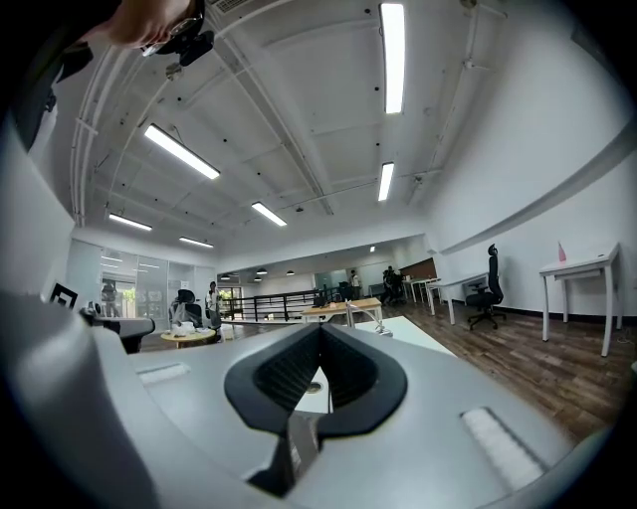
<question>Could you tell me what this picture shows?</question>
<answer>It is a wide, round-edged view past a black gripper into a bright office-like room with white walls, tables, chairs and a few people in the background.</answer>
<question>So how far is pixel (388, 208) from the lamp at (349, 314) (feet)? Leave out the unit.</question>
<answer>14.4</answer>
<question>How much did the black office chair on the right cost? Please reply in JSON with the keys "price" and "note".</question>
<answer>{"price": null, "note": "The photo can't show what the chair cost."}</answer>
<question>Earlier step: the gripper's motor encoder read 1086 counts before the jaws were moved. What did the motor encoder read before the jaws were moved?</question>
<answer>It read 1086 counts.</answer>
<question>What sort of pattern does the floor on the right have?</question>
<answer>It has a brown wood-plank pattern.</answer>
